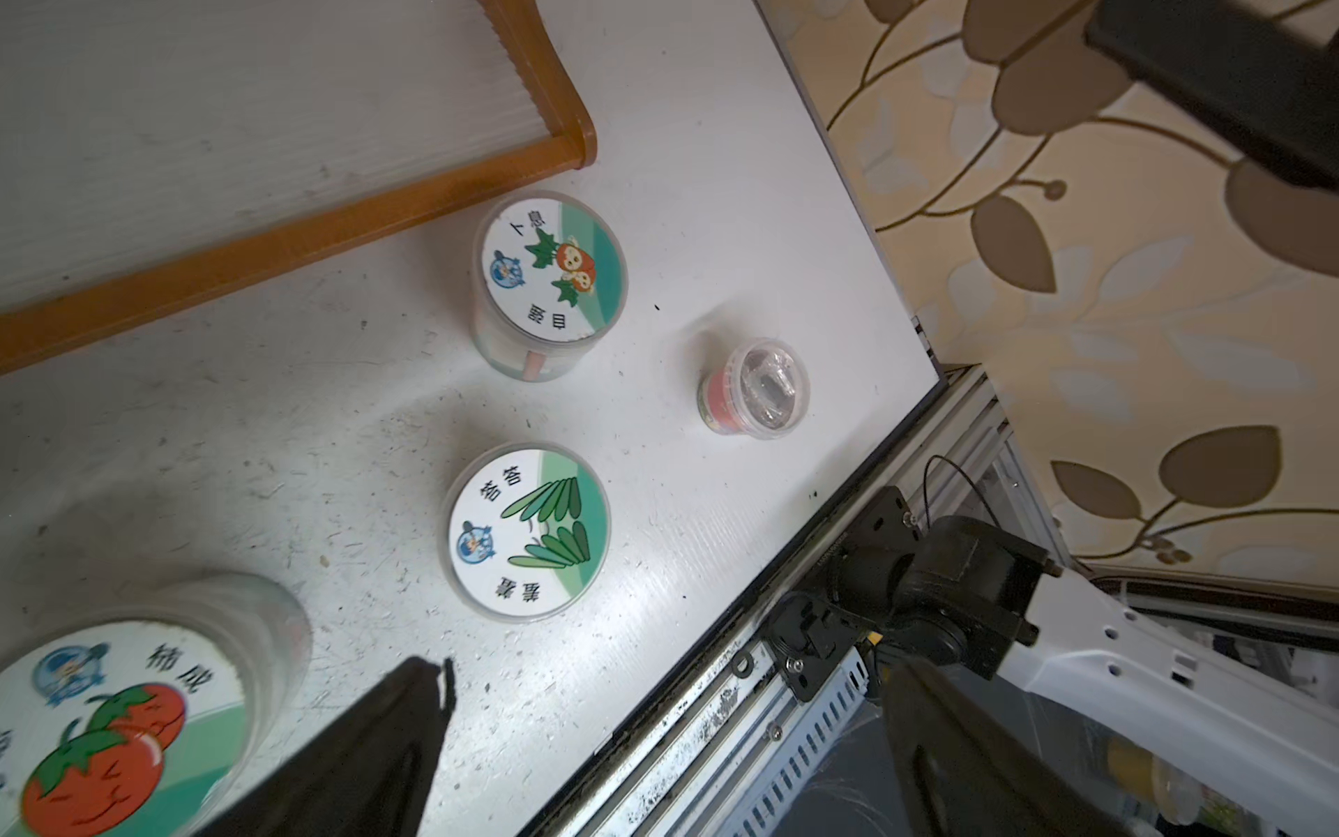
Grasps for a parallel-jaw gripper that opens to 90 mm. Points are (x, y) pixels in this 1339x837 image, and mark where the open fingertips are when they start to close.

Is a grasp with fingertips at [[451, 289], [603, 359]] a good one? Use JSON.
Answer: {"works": true}

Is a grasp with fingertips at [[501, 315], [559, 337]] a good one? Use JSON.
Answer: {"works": false, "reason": "too_narrow"}

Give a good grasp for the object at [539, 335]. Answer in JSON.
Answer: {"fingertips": [[455, 292], [611, 338]]}

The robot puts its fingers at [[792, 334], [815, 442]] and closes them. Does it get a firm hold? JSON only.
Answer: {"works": false, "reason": "misses"}

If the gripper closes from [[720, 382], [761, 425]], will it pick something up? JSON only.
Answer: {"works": false, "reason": "too_narrow"}

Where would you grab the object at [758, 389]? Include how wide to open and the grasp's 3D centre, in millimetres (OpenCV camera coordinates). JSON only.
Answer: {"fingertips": [[731, 335], [764, 453]], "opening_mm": 88, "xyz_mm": [61, -16, 359]}

